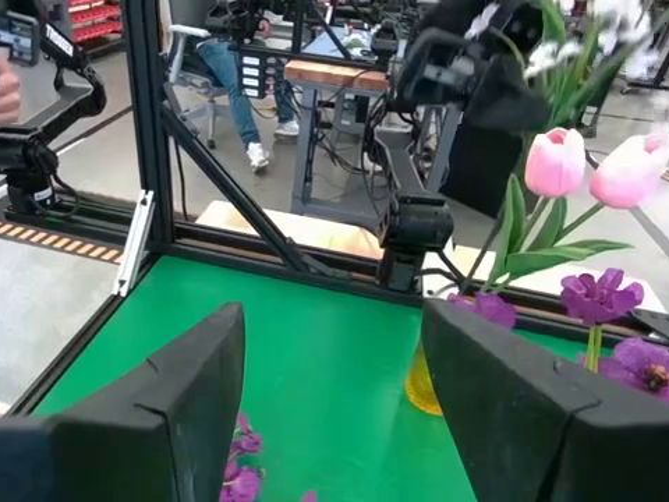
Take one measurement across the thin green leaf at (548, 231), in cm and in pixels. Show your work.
Actual span ≈ 3.9 cm
Opposite edges: (540, 248), (565, 201)
Span in the image = √((565 - 540)² + (248 - 201)²) = 53 px
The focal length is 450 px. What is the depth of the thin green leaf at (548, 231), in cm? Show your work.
Distance from the camera = focal length × actual span / span in the image = 450 × 3.9 / 53 = 33.1 cm
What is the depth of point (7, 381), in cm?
143.3
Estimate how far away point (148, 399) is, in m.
0.062
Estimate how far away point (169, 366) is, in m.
0.072
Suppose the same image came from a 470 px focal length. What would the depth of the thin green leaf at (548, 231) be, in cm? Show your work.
Distance from the camera = focal length × actual span / span in the image = 470 × 3.9 / 53 = 34.6 cm
